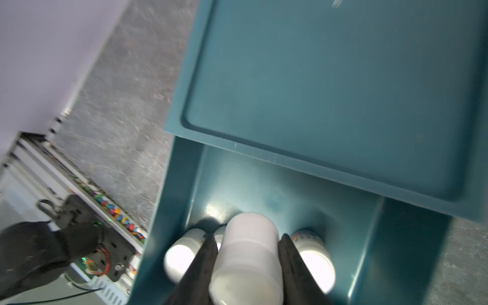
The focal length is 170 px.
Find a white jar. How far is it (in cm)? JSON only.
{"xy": [246, 281], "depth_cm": 6.2}
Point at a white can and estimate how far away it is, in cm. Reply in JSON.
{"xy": [309, 244], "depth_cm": 14.4}
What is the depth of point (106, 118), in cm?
38.4
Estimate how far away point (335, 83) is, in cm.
10.0
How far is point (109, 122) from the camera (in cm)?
38.2
